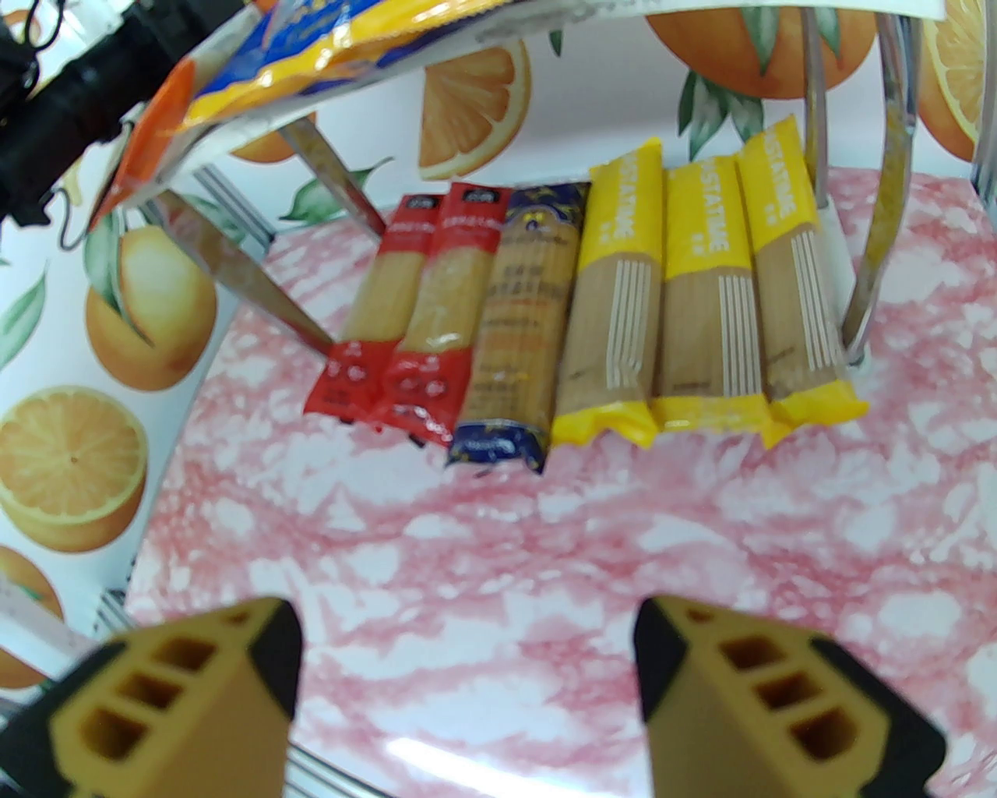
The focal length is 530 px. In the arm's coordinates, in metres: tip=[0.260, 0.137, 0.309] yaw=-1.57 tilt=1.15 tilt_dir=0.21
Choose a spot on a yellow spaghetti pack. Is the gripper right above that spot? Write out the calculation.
Yellow spaghetti pack: at (607, 367)
Spot straight below the gripper: (648, 670)
Offset right in the image ~ 0.013 m, after correcting for the viewing angle (in raw pixels, the point is left of the landing spot)
Offset up in the image ~ 0.190 m
Image right, in the arm's axes = (cos(yaw), sin(yaw)) = (cos(-1.57), sin(-1.57)) = (0.001, -1.000)
Image up, in the arm's axes = (-sin(yaw), cos(yaw)) = (1.000, 0.001)
Move = offset right * image right + offset up * image up = 0.013 * (0.001, -1.000) + 0.190 * (1.000, 0.001) = (0.190, -0.013) m
Target = tip + move = (0.260, 0.137) + (0.190, -0.013) = (0.450, 0.124) m
Length of the move = sqrt(0.190**2 + (-0.013)**2) = 0.190 m
Lined up (within 0.02 m)? 0.190 >= 0.02, so no
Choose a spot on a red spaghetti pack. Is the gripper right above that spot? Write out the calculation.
Red spaghetti pack: at (347, 389)
Spot straight below the gripper: (648, 670)
Offset right in the image ~ -0.207 m
Offset up in the image ~ 0.243 m
Image right, in the arm's axes = (cos(yaw), sin(yaw)) = (cos(-1.57), sin(-1.57)) = (0.001, -1.000)
Image up, in the arm's axes = (-sin(yaw), cos(yaw)) = (1.000, 0.001)
Move = offset right * image right + offset up * image up = -0.207 * (0.001, -1.000) + 0.243 * (1.000, 0.001) = (0.243, 0.207) m
Target = tip + move = (0.260, 0.137) + (0.243, 0.207) = (0.503, 0.344) m
Length of the move = sqrt(0.243**2 + 0.207**2) = 0.319 m
Lined up (within 0.02 m)? 0.319 >= 0.02, so no
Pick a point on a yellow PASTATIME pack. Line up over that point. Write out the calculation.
Yellow PASTATIME pack: at (780, 200)
Spot straight below the gripper: (648, 670)
Offset right in the image ~ 0.185 m
Offset up in the image ~ 0.293 m
Image right, in the arm's axes = (cos(yaw), sin(yaw)) = (cos(-1.57), sin(-1.57)) = (0.001, -1.000)
Image up, in the arm's axes = (-sin(yaw), cos(yaw)) = (1.000, 0.001)
Move = offset right * image right + offset up * image up = 0.185 * (0.001, -1.000) + 0.293 * (1.000, 0.001) = (0.293, -0.185) m
Target = tip + move = (0.260, 0.137) + (0.293, -0.185) = (0.553, -0.048) m
Length of the move = sqrt(0.293**2 + (-0.185)**2) = 0.347 m
Lined up already (within 0.02 m)? 0.347 >= 0.02, so no
